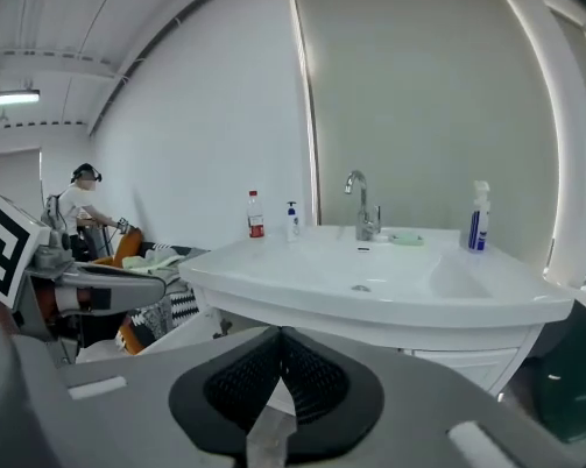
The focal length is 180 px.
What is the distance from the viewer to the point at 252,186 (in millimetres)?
885

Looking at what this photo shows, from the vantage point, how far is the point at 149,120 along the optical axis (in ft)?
3.767

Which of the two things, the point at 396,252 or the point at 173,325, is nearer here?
the point at 396,252

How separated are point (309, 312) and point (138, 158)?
2074 mm

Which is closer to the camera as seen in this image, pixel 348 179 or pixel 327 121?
pixel 348 179

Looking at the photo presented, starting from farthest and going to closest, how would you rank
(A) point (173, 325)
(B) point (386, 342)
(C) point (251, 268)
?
(A) point (173, 325) > (C) point (251, 268) > (B) point (386, 342)

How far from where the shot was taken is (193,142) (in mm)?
984

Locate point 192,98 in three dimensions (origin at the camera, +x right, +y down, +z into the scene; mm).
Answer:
(-668, -935, 920)

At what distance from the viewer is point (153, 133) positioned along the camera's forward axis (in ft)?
3.781

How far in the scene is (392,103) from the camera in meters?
0.690

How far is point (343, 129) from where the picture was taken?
818mm

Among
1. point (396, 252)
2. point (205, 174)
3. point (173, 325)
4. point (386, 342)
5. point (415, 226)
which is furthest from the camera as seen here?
point (205, 174)

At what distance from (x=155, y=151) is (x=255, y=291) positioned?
159.0 centimetres

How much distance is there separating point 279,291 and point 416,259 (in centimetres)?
40.2

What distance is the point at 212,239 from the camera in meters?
1.080

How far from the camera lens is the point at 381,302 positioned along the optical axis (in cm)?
26.6

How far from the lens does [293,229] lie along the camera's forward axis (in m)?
0.745

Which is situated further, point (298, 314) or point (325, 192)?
point (325, 192)

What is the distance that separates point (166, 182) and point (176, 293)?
0.942 m

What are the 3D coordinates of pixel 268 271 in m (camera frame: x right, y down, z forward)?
(-0.059, 0.092, 0.417)

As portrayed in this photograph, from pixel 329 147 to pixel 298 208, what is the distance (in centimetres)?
39.3

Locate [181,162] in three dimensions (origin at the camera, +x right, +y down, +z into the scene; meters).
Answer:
(-0.788, -0.515, 1.065)

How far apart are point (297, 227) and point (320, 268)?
341 mm
